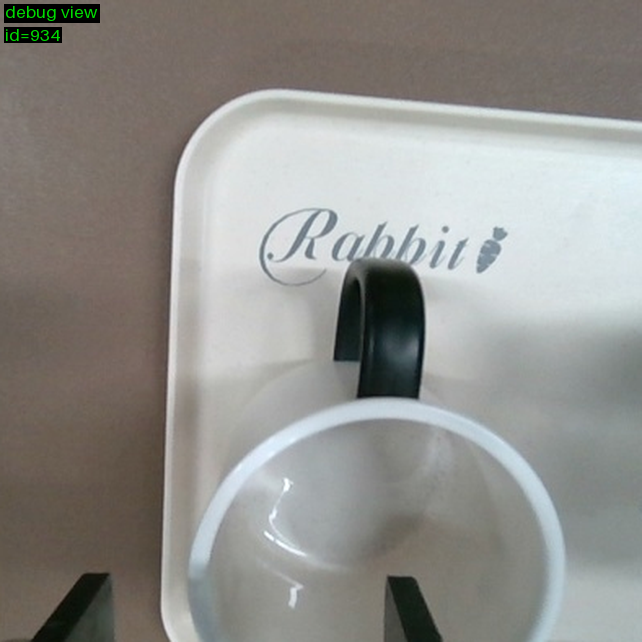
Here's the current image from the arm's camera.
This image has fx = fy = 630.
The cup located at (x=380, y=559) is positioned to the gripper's right.
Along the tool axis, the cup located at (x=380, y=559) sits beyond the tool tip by 8.2 centimetres.
